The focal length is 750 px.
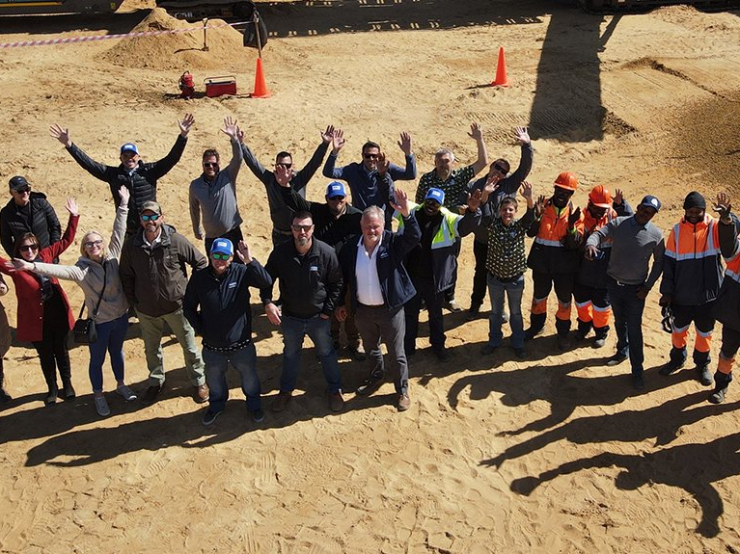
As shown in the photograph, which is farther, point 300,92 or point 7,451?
point 300,92

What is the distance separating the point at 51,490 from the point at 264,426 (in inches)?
75.1

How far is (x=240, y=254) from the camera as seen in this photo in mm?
6444

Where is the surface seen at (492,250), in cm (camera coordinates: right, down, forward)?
(127, -27, 778)

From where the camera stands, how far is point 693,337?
333 inches

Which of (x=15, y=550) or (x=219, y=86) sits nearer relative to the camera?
(x=15, y=550)

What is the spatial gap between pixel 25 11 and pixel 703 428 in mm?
21342

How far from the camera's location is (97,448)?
23.0ft

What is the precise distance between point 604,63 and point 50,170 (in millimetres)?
12508

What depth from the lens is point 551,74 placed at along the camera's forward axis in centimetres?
1713

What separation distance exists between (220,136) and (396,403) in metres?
8.34

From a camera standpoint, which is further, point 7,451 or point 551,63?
point 551,63

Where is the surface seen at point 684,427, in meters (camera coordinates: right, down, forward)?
(2.98, 1.43, 7.06)

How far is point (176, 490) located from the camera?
256 inches

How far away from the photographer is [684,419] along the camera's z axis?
23.5 ft

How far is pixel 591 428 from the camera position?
707 cm

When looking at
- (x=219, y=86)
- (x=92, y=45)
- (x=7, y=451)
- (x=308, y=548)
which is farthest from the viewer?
(x=92, y=45)

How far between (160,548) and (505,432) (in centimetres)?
319

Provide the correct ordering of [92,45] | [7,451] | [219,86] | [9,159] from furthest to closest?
[92,45], [219,86], [9,159], [7,451]

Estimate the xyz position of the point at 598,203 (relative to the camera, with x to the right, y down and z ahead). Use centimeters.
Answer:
(231, -74, 755)

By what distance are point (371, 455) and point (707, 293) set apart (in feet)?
11.7

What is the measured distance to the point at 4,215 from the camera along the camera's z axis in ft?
26.5

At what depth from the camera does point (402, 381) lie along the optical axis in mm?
7346
